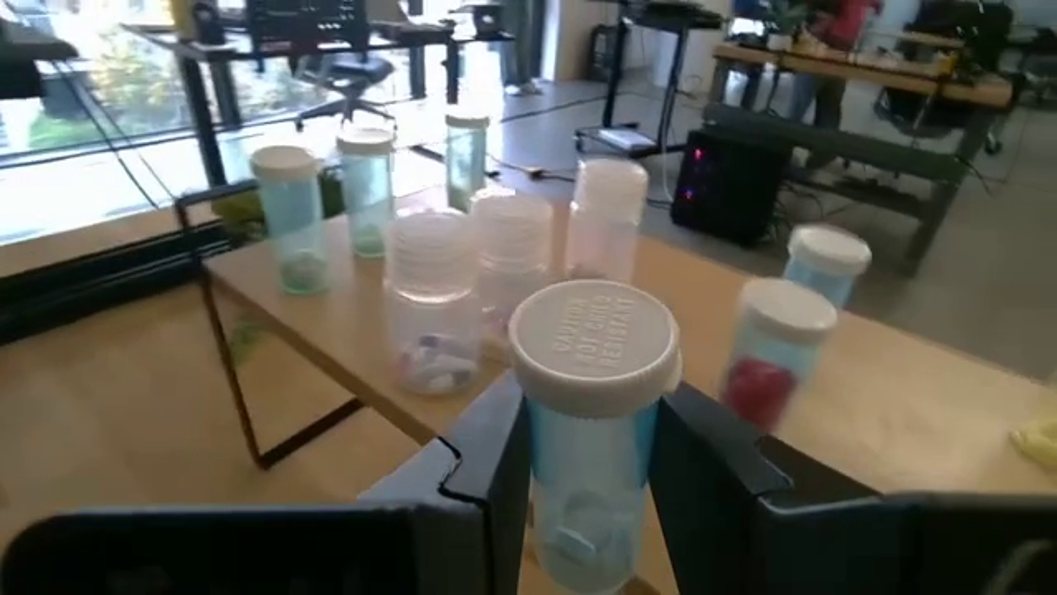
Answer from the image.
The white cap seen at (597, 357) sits 8.2 cm from the camera.
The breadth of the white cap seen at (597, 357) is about 2.6 cm.
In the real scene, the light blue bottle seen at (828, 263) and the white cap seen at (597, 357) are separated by 13.9 cm, point to point.
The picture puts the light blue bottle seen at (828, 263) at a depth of 18.4 cm.
